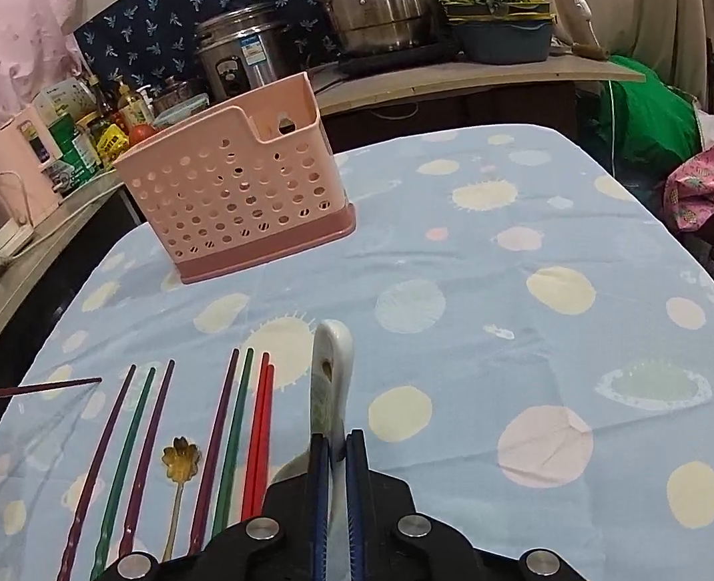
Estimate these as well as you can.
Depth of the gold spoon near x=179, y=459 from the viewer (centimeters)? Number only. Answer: 21.8
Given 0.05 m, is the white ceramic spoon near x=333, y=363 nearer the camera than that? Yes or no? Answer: No.
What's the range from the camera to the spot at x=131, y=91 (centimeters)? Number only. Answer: 101.5
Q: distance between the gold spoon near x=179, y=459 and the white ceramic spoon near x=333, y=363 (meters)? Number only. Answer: 0.172
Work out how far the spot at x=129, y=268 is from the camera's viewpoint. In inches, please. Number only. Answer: 18.9
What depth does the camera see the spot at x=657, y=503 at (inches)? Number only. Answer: 5.2
